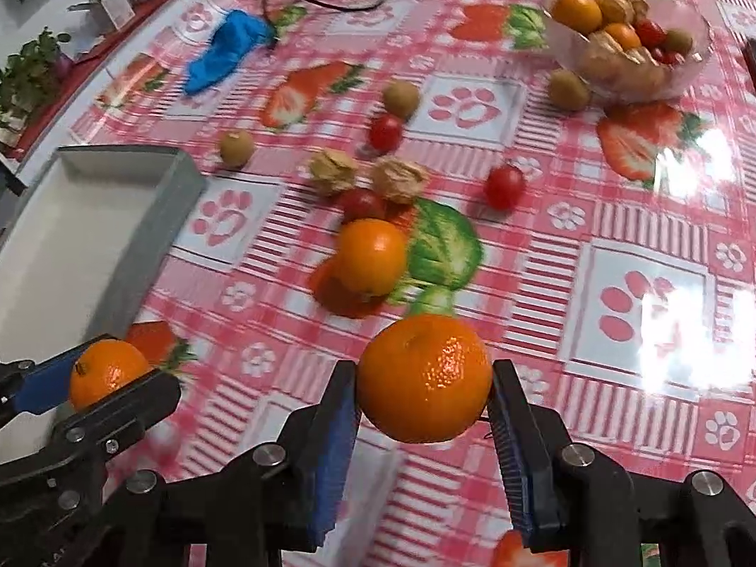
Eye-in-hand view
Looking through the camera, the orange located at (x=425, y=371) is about 10.6 centimetres away.
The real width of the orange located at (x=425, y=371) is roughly 3.5 centimetres.
